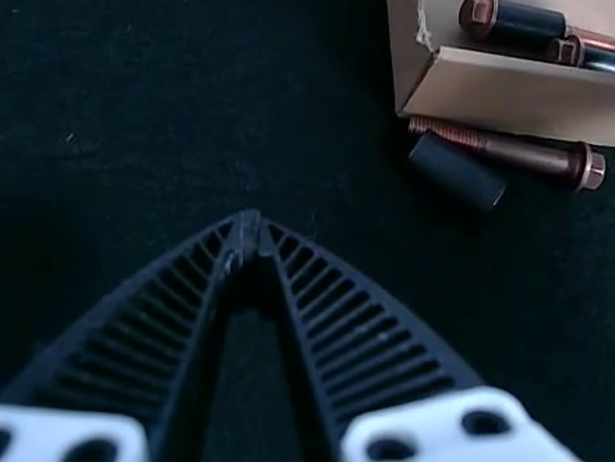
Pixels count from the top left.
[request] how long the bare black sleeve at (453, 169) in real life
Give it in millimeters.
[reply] I'd guess 34 millimeters.
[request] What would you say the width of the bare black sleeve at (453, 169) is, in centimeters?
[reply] I'd estimate 1.3 centimeters.
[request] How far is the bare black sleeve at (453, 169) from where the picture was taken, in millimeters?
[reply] The bare black sleeve at (453, 169) sits about 215 millimeters away.
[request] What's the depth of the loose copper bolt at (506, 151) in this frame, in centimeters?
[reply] 22.8 centimeters or so.
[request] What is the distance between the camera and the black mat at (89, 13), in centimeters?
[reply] Roughly 23.0 centimeters from the viewpoint.
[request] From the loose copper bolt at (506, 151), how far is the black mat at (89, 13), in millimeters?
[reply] Roughly 159 millimeters in a straight line.
